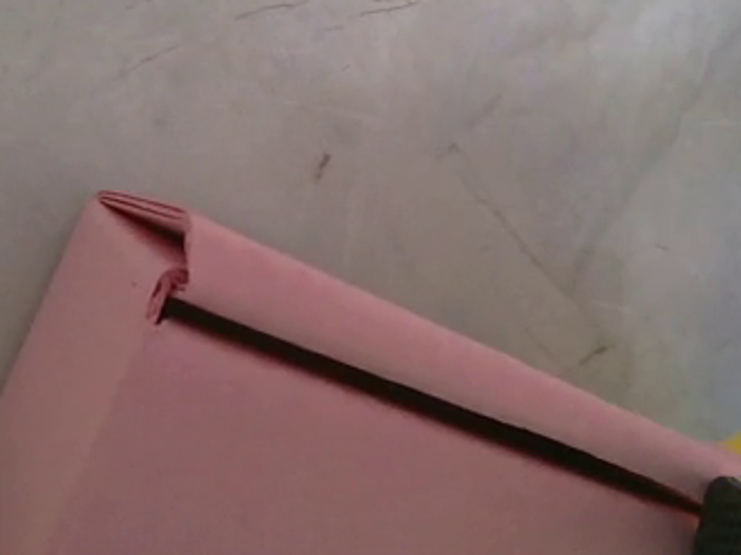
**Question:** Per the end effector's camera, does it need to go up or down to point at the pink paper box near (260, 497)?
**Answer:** up

